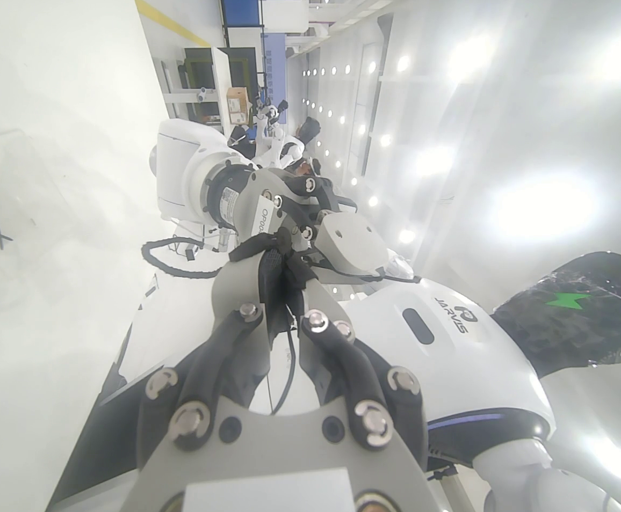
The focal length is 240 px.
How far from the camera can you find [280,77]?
565.0 cm

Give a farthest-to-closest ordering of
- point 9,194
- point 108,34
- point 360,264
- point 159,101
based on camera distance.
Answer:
point 159,101, point 108,34, point 9,194, point 360,264

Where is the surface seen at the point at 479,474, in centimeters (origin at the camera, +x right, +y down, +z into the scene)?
(23.9, 31.4, 36.4)

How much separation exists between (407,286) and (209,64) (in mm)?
3009

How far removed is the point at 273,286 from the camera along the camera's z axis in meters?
0.118

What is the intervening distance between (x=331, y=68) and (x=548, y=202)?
222.02 inches

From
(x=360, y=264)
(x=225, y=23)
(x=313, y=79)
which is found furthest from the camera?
(x=313, y=79)

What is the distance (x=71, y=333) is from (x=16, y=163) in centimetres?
18.9

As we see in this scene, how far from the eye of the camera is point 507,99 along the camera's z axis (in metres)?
3.429

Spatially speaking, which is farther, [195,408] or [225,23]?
[225,23]

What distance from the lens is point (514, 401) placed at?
345mm

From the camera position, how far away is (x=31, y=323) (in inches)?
8.31

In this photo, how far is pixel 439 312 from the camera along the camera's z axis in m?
0.417

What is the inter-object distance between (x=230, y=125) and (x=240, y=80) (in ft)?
2.848

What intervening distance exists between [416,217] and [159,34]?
4570 millimetres

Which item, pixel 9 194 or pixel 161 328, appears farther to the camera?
pixel 161 328

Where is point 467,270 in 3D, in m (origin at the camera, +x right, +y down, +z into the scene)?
(2.561, 0.245, 4.245)

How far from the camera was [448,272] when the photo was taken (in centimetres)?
454.1

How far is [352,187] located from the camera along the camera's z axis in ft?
20.695

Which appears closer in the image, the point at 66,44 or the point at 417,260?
the point at 66,44

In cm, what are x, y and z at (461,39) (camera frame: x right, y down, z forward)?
(218.8, -318.9, 382.4)

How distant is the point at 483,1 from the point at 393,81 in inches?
62.78

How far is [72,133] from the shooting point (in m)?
0.286
